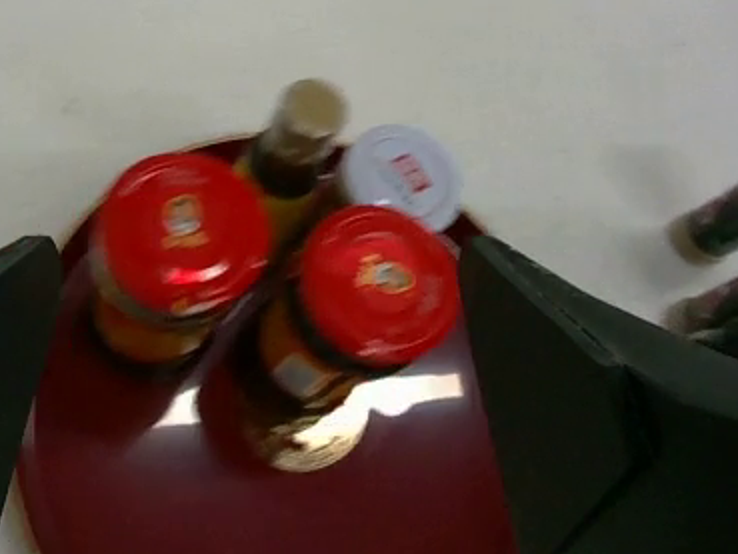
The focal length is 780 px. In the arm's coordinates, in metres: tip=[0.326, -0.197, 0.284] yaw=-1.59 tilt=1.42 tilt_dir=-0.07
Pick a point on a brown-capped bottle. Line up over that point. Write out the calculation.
Brown-capped bottle: at (301, 117)
Where the gripper would land: (117, 473)
Gap right in the picture ≈ 0.046 m
Gap up in the picture ≈ 0.114 m
Picture right, in the arm's axes = (cos(yaw), sin(yaw)) = (cos(-1.59), sin(-1.59)) = (-0.019, -1.000)
Picture up, in the arm's axes = (-sin(yaw), cos(yaw)) = (1.000, -0.019)
Move = gap right × picture right + gap up × picture up = 0.046 × (-0.019, -1.000) + 0.114 × (1.000, -0.019) = (0.113, -0.048) m
New position = tip + move = (0.326, -0.197) + (0.113, -0.048) = (0.439, -0.245) m
Length of the move = √(0.113² + (-0.048)²) = 0.123 m
Lined up before moving (within 0.02 m)? 0.123 ≥ 0.02, so no
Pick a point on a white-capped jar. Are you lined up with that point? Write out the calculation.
White-capped jar: at (401, 173)
Where the gripper would land: (117, 473)
Gap right in the picture ≈ 0.115 m
Gap up in the picture ≈ 0.129 m
Picture right, in the arm's axes = (cos(yaw), sin(yaw)) = (cos(-1.59), sin(-1.59)) = (-0.019, -1.000)
Picture up, in the arm's axes = (-sin(yaw), cos(yaw)) = (1.000, -0.019)
Move = gap right × picture right + gap up × picture up = 0.115 × (-0.019, -1.000) + 0.129 × (1.000, -0.019) = (0.127, -0.117) m
New position = tip + move = (0.326, -0.197) + (0.127, -0.117) = (0.453, -0.314) m
Length of the move = √(0.127² + (-0.117)²) = 0.173 m
Lined up (within 0.02 m)? 0.173 ≥ 0.02, so no
